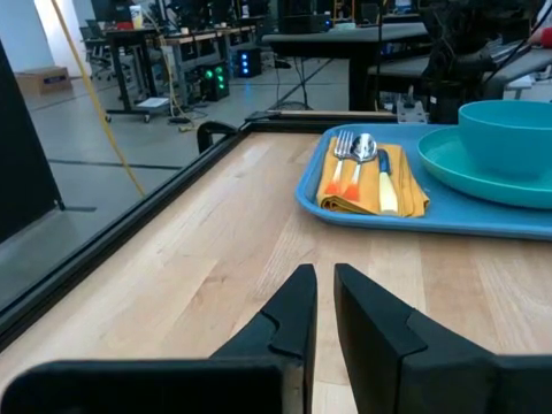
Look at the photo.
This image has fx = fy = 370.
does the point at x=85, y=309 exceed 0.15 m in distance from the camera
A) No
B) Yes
B
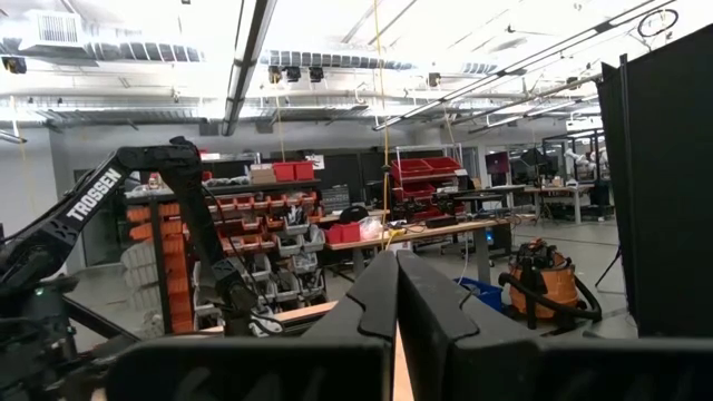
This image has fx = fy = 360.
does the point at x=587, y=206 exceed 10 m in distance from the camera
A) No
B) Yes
A
